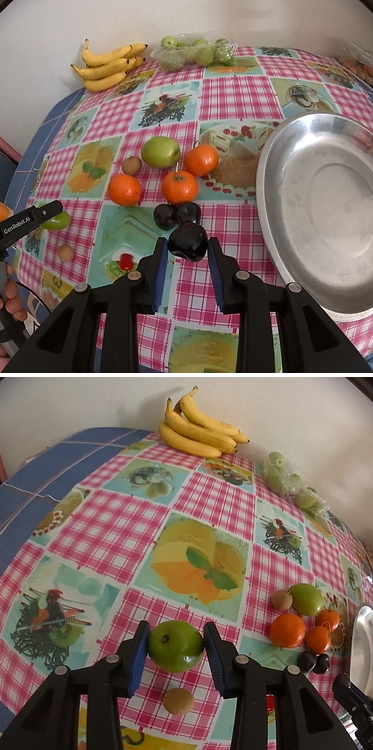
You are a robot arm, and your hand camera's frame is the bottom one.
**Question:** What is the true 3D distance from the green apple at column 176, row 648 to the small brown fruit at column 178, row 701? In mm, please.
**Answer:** 62

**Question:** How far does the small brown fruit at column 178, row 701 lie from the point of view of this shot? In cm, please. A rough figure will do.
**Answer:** 11

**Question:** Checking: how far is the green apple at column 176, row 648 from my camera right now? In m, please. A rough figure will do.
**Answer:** 0.09

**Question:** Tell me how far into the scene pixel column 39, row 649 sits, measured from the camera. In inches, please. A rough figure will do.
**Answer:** 4

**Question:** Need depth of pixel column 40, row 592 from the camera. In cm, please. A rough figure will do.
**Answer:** 14

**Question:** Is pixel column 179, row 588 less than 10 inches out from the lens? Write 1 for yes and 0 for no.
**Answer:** 1

